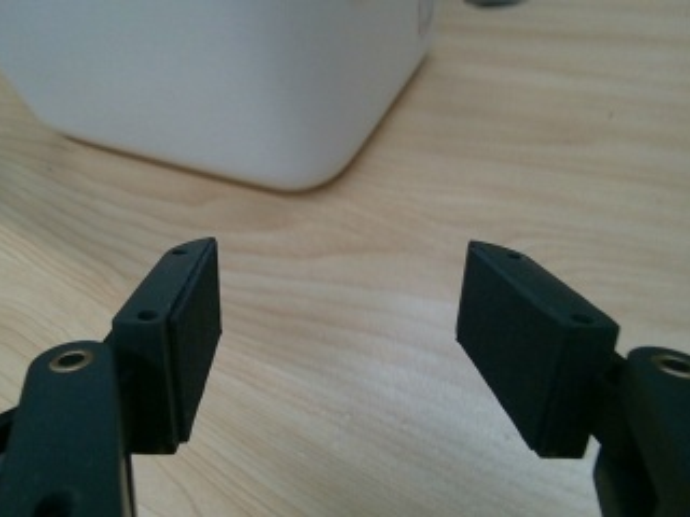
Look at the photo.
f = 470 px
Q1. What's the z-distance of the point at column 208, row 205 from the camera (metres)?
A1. Roughly 0.248 metres.

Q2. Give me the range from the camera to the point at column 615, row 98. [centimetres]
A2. 25.6 centimetres.

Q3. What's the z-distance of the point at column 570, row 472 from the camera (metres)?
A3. Roughly 0.150 metres.

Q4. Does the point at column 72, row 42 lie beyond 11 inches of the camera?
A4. No

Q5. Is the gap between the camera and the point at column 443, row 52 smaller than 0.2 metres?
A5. No

